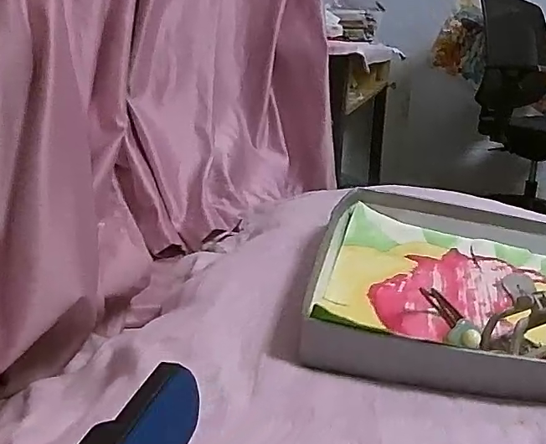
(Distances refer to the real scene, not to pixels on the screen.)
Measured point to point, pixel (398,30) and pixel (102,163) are 182.5 centimeters apart.
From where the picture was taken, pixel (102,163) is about 54.1 centimeters away.
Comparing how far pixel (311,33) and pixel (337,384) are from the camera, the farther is pixel (311,33).
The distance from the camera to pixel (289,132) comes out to 106.6 centimeters.
